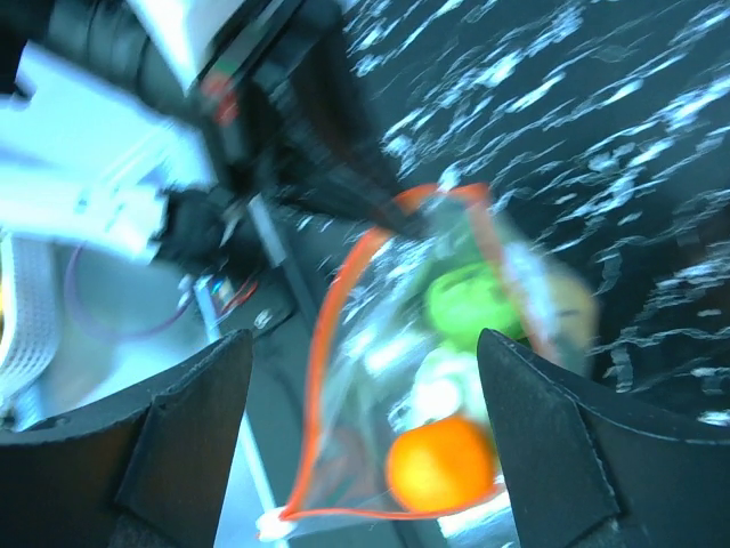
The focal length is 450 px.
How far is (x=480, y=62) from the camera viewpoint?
0.511 m

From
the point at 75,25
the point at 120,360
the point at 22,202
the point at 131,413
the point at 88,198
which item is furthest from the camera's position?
the point at 120,360

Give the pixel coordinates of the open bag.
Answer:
[342,331]

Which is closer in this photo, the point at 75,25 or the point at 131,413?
the point at 131,413

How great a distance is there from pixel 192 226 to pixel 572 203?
0.374 m

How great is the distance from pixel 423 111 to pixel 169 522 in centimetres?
51.2

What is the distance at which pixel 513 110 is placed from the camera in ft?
1.574

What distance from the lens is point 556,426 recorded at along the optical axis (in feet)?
0.285

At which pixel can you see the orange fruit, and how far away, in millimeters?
(439,466), 282 millimeters

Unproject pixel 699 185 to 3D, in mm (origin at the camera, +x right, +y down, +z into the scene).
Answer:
(293, -83, 391)

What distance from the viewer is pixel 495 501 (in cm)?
39.4

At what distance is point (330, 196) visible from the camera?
224 millimetres

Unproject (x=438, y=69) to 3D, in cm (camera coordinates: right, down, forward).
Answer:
(8.2, -25.0, 53.1)

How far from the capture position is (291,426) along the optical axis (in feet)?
1.602

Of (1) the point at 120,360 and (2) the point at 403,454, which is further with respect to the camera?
(1) the point at 120,360

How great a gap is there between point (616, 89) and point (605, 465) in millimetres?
479

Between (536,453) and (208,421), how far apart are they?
0.248 ft

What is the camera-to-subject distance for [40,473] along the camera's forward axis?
5.3 centimetres

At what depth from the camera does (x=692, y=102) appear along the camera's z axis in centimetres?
41.0
